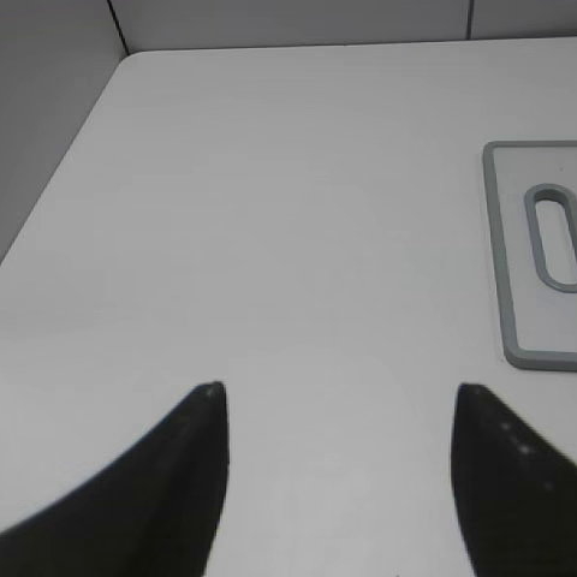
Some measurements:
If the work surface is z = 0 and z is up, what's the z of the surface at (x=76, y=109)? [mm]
16
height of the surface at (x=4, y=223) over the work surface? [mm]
18
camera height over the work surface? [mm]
339
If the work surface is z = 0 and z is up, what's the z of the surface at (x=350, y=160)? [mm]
0
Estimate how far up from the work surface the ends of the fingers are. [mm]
227
